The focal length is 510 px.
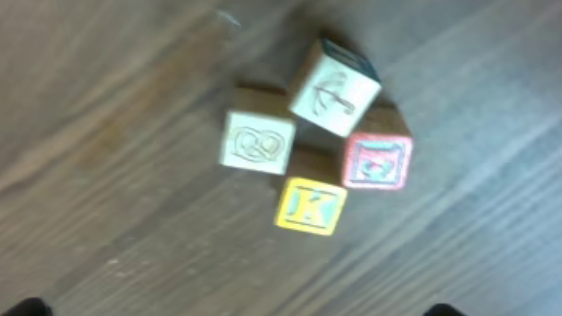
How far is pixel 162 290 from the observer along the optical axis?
0.323 m

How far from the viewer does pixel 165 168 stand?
278 millimetres

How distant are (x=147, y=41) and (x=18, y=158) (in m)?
0.105

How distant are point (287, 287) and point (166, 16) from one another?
181mm

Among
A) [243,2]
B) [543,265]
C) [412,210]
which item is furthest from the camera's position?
[543,265]

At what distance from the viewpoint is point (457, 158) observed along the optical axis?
0.911 ft

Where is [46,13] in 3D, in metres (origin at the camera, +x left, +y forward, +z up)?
(0.112, 0.233, 0.069)

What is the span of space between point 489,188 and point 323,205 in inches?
3.94

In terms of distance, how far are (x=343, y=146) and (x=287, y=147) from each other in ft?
0.092

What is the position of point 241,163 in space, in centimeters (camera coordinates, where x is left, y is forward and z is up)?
(1.9, 24.1, -0.2)

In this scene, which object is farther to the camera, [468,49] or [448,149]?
[448,149]

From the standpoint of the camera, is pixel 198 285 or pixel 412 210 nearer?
pixel 412 210

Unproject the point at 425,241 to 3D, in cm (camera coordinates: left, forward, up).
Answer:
(-8.4, 30.6, -4.9)

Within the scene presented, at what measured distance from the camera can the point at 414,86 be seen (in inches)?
10.08

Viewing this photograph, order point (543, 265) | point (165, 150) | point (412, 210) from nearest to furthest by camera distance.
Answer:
1. point (165, 150)
2. point (412, 210)
3. point (543, 265)

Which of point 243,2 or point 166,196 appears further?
point 166,196

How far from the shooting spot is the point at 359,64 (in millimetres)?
233

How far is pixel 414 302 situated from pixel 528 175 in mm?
107

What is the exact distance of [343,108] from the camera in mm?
228

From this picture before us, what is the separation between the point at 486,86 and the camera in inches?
10.11

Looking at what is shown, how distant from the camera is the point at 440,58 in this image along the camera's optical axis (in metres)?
0.249

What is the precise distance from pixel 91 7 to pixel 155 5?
0.031 meters

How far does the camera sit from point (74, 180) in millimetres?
281
